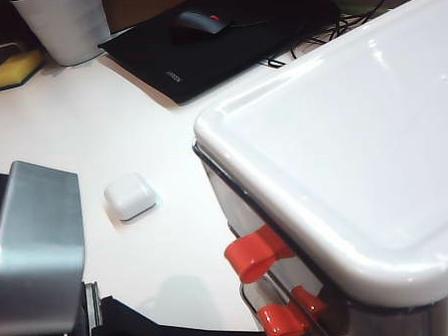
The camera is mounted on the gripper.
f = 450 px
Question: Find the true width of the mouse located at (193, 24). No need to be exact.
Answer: ~4 cm

